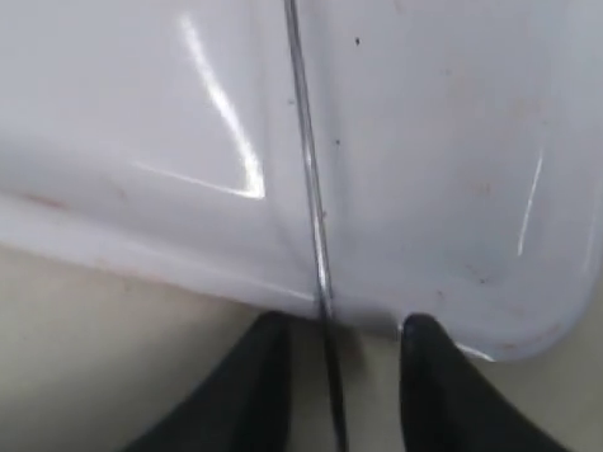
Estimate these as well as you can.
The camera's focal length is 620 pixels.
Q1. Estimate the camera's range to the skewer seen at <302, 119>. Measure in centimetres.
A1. 12.8cm.

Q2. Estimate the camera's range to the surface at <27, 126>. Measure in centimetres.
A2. 10.8cm.

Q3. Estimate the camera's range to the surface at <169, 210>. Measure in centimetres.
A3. 11.7cm.

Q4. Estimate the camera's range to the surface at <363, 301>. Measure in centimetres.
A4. 13.3cm.

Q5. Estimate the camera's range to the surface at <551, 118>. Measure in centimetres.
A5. 15.7cm.

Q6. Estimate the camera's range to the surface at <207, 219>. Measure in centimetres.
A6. 12.0cm.

